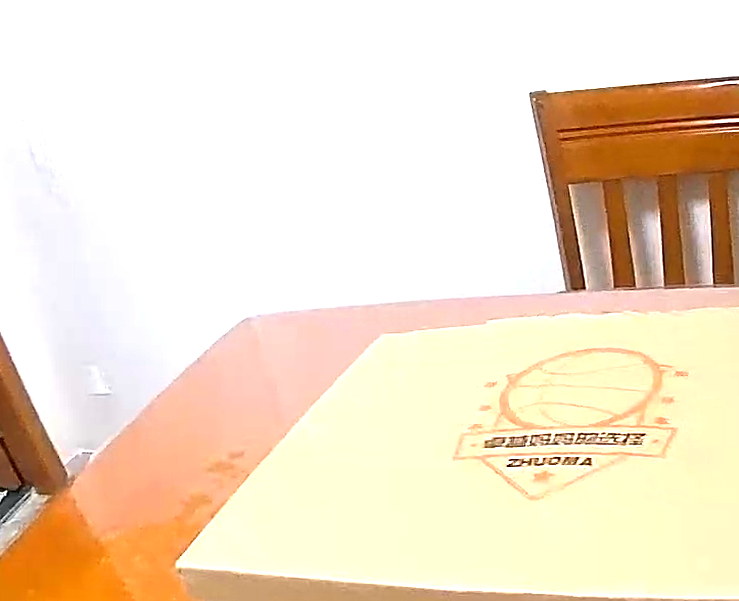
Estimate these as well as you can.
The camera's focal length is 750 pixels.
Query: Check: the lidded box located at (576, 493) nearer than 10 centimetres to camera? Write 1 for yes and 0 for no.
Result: 0
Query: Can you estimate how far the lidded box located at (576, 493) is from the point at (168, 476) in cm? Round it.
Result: About 43 centimetres
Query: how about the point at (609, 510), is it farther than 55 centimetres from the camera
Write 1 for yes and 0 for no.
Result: 0
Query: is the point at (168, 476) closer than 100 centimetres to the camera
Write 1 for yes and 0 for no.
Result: 1
